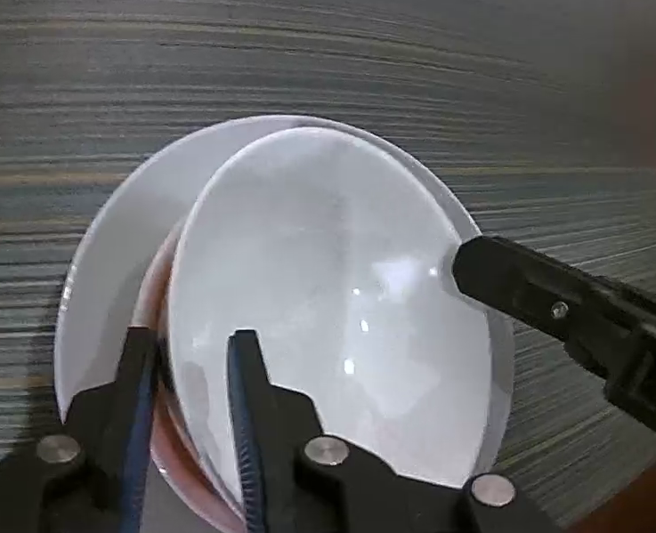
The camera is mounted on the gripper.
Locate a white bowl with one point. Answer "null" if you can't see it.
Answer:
column 333, row 296
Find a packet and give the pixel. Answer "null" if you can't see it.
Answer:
null
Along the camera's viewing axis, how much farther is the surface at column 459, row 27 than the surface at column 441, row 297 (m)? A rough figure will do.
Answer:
0.16 metres
